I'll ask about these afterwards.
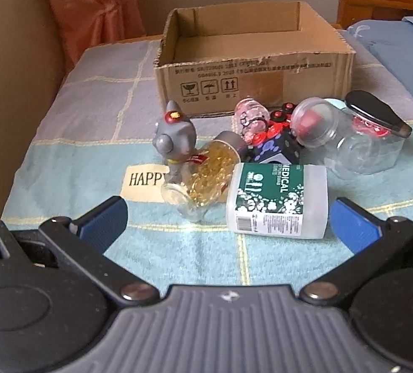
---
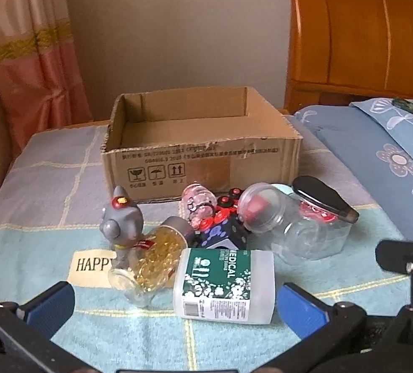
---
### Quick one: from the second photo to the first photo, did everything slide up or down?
up

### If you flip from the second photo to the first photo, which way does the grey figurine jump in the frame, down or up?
up

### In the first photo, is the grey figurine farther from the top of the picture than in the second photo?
no

